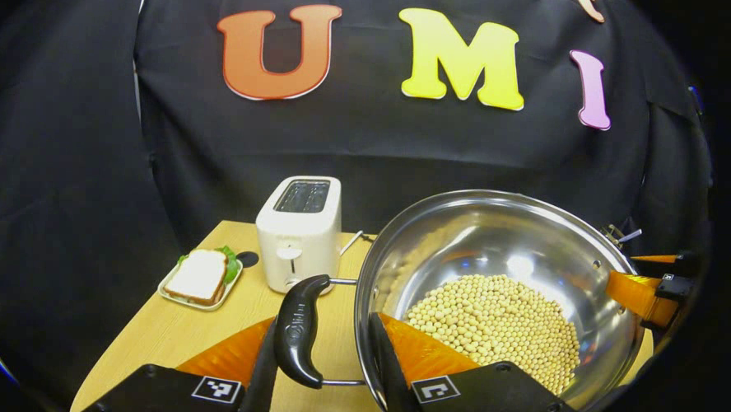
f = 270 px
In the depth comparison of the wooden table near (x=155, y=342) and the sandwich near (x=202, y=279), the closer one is the wooden table.
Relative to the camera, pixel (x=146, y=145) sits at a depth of 51.3 cm.
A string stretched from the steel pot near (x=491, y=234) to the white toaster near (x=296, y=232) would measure 25.2 cm.
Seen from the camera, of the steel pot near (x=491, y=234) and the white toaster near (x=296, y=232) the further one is the white toaster.
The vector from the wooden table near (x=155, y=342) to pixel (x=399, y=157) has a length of 68.8 cm.
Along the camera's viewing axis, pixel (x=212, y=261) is 40.9 cm out.
